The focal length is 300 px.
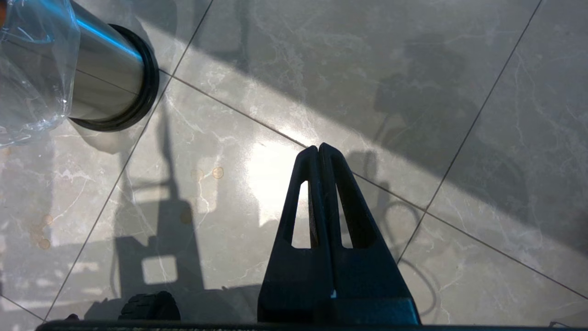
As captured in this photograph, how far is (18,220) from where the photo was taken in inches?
24.74

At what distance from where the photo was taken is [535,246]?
1.871 ft

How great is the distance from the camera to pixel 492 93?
572mm

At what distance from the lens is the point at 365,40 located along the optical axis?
588 millimetres

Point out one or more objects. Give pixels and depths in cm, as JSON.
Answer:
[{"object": "floor tiles", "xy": [413, 92], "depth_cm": 58.1}]

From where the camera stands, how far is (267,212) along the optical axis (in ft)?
1.97

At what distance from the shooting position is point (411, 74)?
581 mm

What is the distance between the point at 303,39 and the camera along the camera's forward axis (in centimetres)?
59.6

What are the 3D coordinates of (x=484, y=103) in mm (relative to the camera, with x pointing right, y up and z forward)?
(374, 128, 572)

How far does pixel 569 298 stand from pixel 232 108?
2.506 ft

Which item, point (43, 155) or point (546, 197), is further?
point (43, 155)

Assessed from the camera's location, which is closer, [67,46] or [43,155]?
[67,46]

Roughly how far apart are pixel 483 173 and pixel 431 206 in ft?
0.40

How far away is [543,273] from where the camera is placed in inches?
22.41

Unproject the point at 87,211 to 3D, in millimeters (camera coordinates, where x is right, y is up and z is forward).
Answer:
(-441, -92, 620)

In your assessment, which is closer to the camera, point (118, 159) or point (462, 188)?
point (462, 188)

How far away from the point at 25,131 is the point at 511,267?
2.778 feet

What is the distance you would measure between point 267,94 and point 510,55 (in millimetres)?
488
